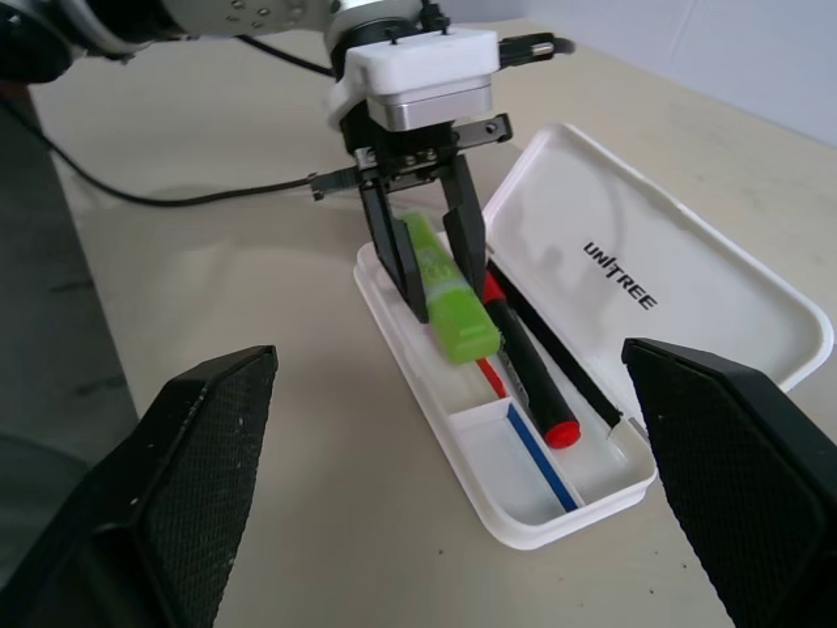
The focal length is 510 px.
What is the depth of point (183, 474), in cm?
6.3
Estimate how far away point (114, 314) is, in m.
0.263
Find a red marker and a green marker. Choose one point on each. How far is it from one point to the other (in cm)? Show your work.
Red marker: at (553, 418), depth ≈ 22.9 cm
Green marker: at (461, 321), depth ≈ 24.3 cm
Difference across the image ≈ 5.9 cm
Depth difference = 24.3 − 22.9 = 1.4 cm
Straight-line distance = √(difference across the image² + depth difference²) = √(5.9² + 1.4²) = 6.1 cm
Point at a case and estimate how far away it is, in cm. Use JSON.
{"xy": [611, 261], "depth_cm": 25.7}
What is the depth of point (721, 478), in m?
0.072
